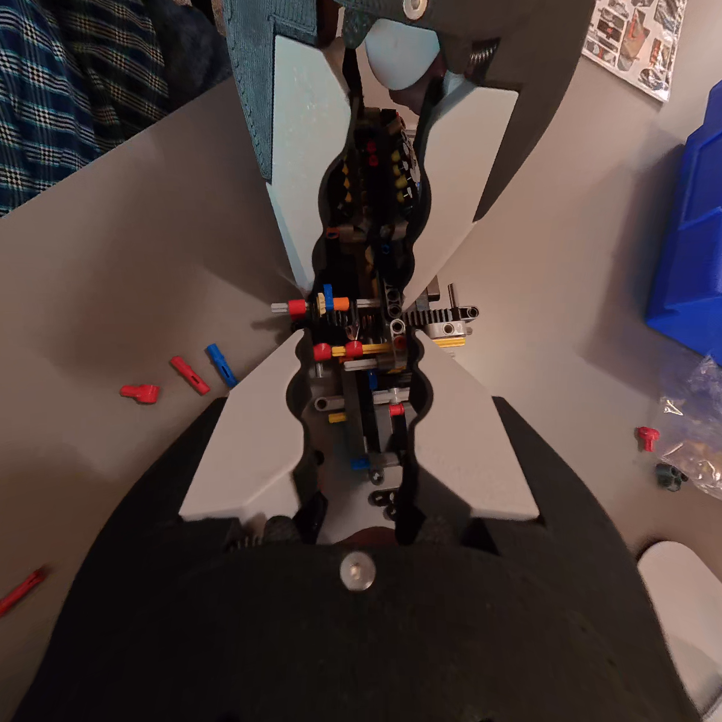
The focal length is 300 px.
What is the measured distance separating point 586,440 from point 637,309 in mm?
109

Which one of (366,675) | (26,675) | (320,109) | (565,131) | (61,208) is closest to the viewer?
(366,675)

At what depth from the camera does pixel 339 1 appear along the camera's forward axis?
0.255ft

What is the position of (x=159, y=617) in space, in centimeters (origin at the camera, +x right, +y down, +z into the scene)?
(-2.9, 3.7, 4.4)

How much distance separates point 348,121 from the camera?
0.323 feet

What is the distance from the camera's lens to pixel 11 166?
0.158 metres

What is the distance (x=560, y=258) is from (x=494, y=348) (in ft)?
0.292

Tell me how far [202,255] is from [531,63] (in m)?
0.160

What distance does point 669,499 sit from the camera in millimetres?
201

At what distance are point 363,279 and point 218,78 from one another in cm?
25.4

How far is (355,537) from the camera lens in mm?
122

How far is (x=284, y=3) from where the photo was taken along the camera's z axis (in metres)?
0.080

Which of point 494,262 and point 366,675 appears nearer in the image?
point 366,675

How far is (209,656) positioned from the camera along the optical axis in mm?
41

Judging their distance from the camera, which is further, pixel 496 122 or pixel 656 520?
pixel 656 520

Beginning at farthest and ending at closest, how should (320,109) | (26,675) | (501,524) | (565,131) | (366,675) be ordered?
1. (565,131)
2. (26,675)
3. (320,109)
4. (501,524)
5. (366,675)

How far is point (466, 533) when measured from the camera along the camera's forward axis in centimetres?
6.5

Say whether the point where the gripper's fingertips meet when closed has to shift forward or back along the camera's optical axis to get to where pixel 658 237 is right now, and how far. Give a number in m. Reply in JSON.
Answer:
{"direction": "forward", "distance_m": 0.086}

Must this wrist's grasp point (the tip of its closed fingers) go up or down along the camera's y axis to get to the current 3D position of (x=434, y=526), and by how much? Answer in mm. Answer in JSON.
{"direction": "down", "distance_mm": 47}

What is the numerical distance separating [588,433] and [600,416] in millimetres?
16

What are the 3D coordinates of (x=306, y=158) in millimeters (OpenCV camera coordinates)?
(-19, -72, 107)

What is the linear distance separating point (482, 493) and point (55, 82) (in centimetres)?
31.2

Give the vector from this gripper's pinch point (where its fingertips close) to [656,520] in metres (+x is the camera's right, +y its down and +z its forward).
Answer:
(0.191, 0.118, 0.044)

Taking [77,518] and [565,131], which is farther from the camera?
[565,131]

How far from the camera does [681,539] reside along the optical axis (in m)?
0.198

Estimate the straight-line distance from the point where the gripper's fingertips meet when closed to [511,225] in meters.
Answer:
0.145

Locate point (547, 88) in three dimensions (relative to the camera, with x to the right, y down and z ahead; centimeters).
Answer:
(5.6, -8.1, 9.0)
